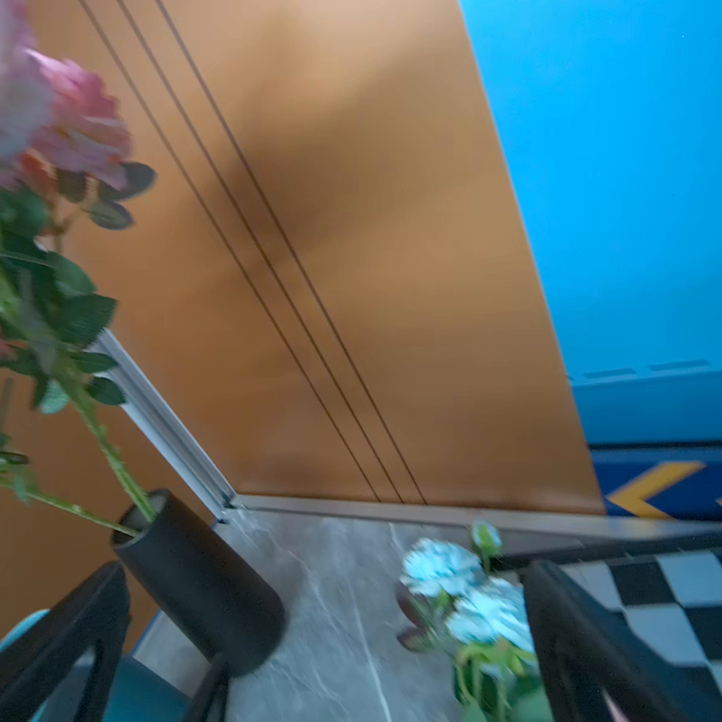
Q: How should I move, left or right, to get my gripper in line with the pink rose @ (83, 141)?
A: Left, that's it.
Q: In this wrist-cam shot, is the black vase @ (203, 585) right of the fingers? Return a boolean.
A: false
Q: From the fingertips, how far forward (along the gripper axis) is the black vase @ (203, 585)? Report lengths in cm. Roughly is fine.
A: Still 21 centimetres.
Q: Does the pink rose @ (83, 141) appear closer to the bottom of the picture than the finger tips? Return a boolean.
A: False.
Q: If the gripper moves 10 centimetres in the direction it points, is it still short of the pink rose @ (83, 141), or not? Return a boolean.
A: true
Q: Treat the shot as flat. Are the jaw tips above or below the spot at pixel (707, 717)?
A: The jaw tips appear above the spot at pixel (707, 717) in the shot.
